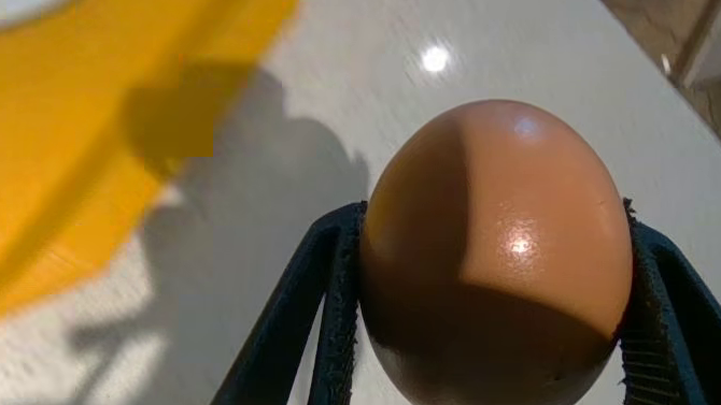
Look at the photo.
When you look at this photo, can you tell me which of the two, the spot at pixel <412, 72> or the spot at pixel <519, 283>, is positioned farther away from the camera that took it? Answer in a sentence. The spot at pixel <412, 72> is more distant.
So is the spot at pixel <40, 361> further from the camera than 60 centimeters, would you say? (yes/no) No
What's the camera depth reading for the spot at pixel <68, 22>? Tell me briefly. Estimated at 35.1 centimeters.
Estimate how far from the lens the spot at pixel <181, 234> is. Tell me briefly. Looks like 36.9 centimeters.
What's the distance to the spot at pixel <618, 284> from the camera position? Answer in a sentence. I'd estimate 10.0 centimeters.
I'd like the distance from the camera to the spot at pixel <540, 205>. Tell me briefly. Somewhere near 9.7 centimeters.
